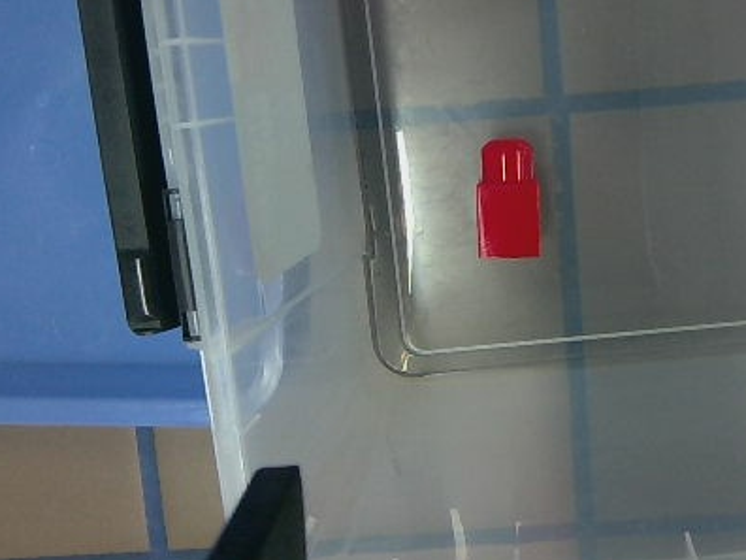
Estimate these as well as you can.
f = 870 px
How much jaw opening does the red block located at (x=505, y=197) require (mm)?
It measures about 30 millimetres.

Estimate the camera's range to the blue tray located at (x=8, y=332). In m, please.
Around 0.48 metres.

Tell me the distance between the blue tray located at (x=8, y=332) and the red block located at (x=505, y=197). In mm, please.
Straight line: 288 millimetres.

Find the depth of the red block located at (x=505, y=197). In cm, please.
Approximately 43 centimetres.

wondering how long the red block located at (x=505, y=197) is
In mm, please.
Probably 58 millimetres.

